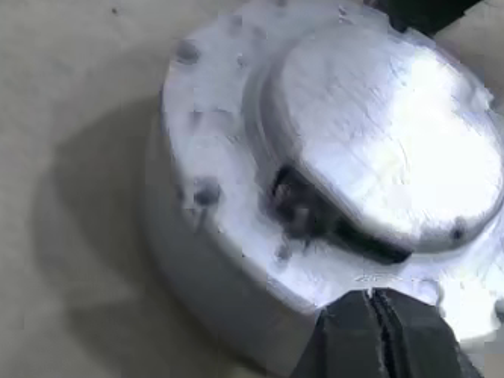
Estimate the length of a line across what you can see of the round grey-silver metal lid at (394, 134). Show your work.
True size: about 5.4 cm
Endpoints: (293, 45), (489, 218)
Size in the image = sqrt((489 - 293)^2 + (218 - 45)^2) = 261 px
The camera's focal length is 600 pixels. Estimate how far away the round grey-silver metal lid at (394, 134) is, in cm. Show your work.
Distance from the camera = focal length * true size / size in the image = 600 * 5.4 / 261 = 12.4 cm
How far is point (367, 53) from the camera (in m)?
0.130
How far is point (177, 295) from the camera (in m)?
0.120
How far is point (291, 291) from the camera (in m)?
0.104
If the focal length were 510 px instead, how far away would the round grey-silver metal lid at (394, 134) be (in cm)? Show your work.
Distance from the camera = focal length * true size / size in the image = 510 * 5.4 / 261 = 10.6 cm
